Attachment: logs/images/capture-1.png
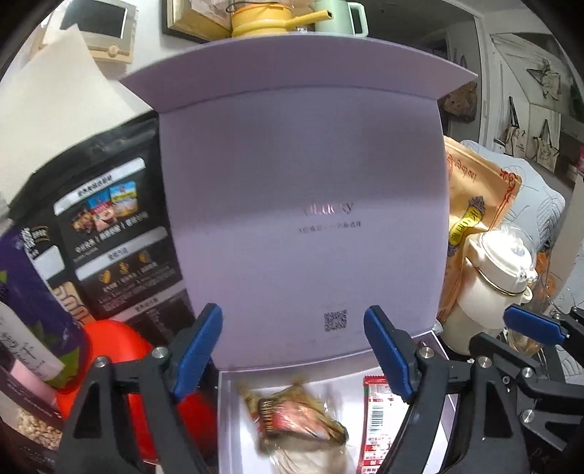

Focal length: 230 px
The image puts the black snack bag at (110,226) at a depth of 4.8 inches.
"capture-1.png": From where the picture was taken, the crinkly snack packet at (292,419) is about 5.4 inches away.
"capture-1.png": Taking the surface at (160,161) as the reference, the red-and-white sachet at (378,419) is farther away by 1.2 inches.
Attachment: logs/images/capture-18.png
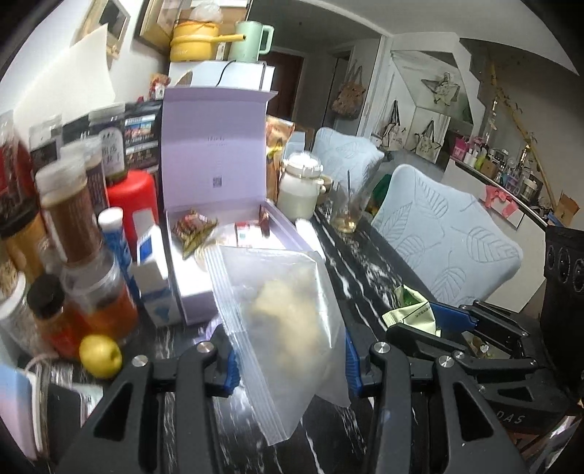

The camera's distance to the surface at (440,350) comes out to 3.8 inches.
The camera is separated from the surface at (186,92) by 12.1 inches.
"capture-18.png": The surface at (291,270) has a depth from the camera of 4.8 inches.
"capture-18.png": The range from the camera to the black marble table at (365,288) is 15.8 inches.
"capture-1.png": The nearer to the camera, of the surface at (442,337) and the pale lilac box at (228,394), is the pale lilac box at (228,394).
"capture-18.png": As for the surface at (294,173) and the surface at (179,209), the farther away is the surface at (294,173).
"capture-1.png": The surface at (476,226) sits 5.7 inches from the camera.
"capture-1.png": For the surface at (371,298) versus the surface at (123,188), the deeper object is the surface at (371,298).
